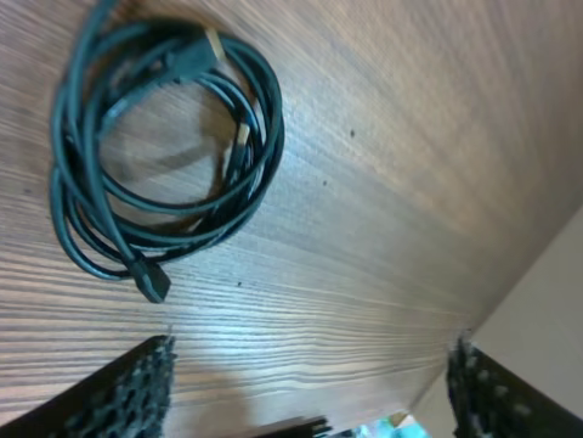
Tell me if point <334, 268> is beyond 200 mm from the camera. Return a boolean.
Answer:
true
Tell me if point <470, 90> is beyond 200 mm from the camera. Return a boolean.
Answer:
true
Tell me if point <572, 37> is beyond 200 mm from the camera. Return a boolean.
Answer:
true
